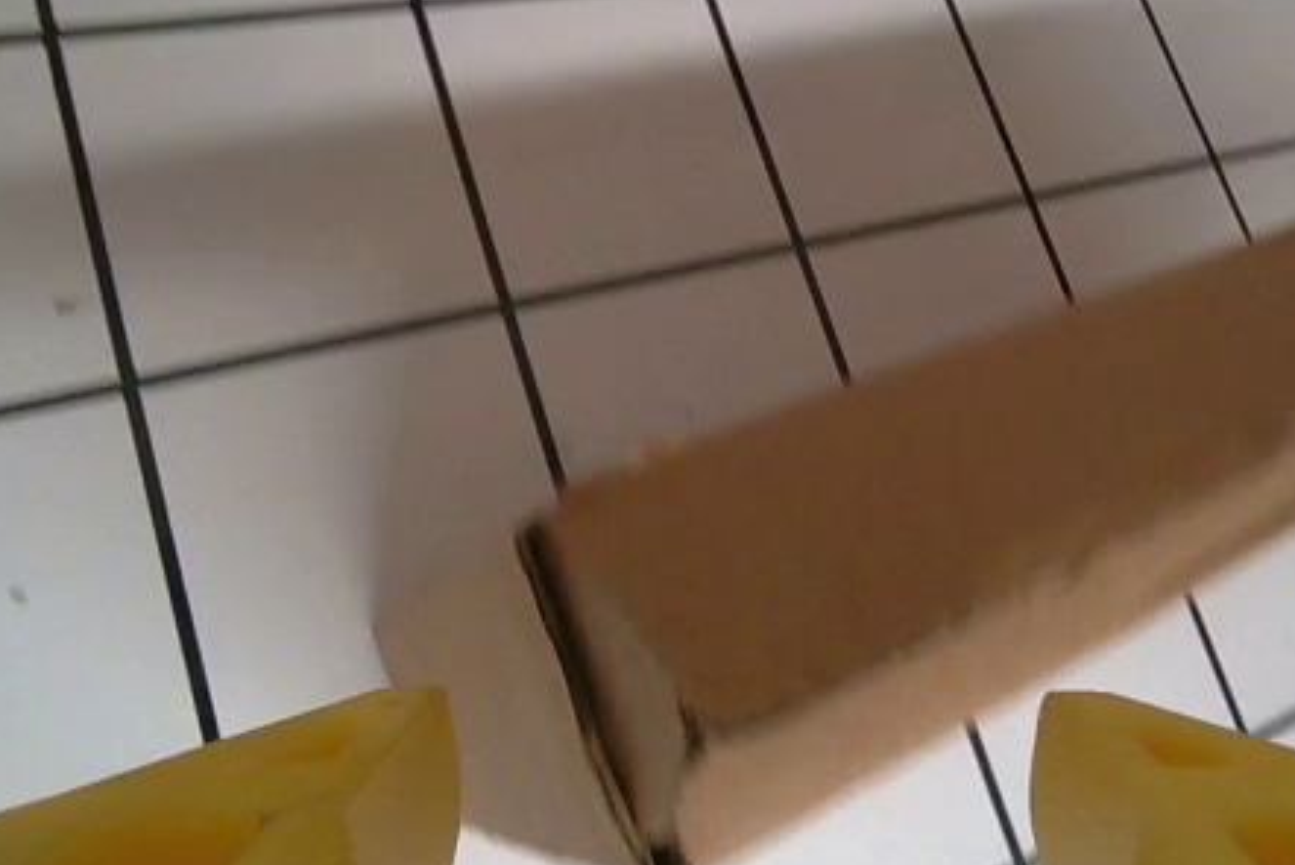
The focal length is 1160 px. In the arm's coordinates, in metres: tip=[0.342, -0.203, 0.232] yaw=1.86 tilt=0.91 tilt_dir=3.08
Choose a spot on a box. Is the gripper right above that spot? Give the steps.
Box: pixel (1056, 464)
Where the gripper would land: (373, 766)
Offset right in the image ≈ 0.067 m
Offset up in the image ≈ 0.040 m
Image right, in the arm's axes = (cos(yaw), sin(yaw)) = (cos(1.86), sin(1.86)) = (-0.285, 0.958)
Image up, in the arm's axes = (-sin(yaw), cos(yaw)) = (-0.958, -0.285)
Move = offset right × image right + offset up × image up = 0.067 × (-0.285, 0.958) + 0.040 × (-0.958, -0.285) = (-0.057, 0.053) m
New position = tip + move = (0.342, -0.203) + (-0.057, 0.053) = (0.285, -0.150) m
Length of the move = √((-0.057)² + 0.053²) = 0.078 m
Lined up (within 0.02 m)? 0.078 ≥ 0.02, so no
